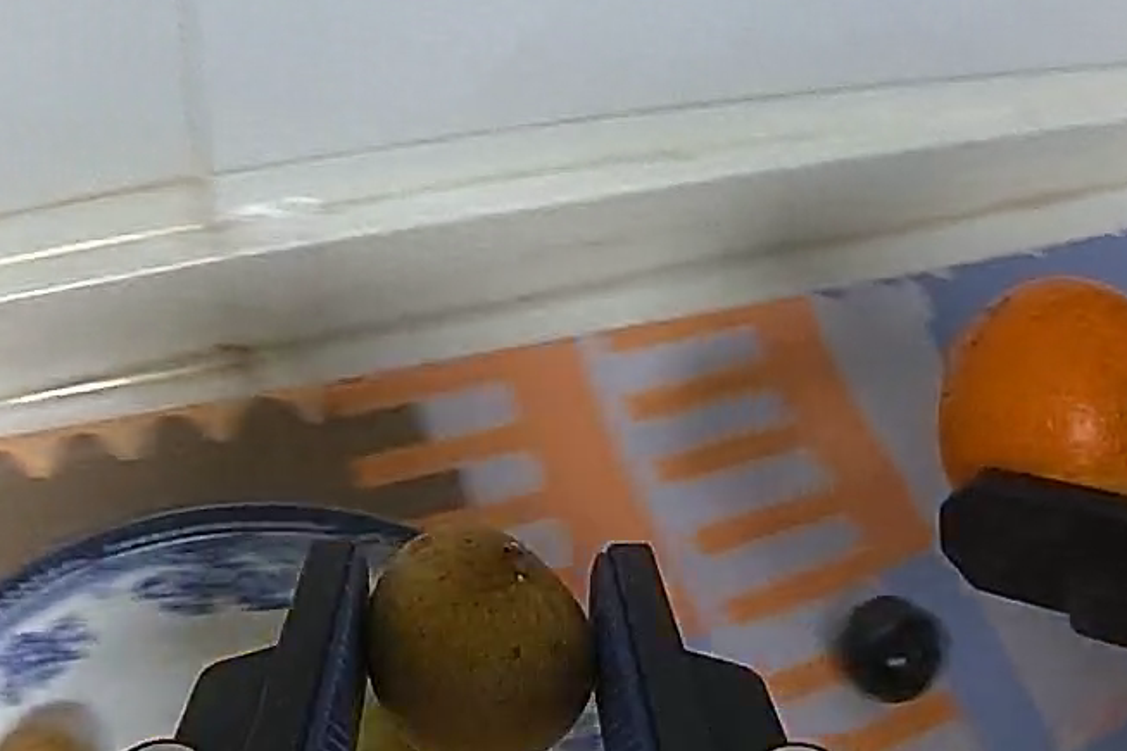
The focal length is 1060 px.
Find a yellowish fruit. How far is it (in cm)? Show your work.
Pixel: (475, 639)
Edge pixels: (389, 565), (560, 736)
Apparent span = √((560 − 389)² + (736 − 565)²) = 242 px
Actual span ≈ 2.6 cm
Distance from the camera = focal length × actual span ÷ apparent span = 1060 × 2.6 ÷ 242 = 11.4 cm
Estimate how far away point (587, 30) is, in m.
0.31
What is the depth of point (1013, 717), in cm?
25.5
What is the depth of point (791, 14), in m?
0.33
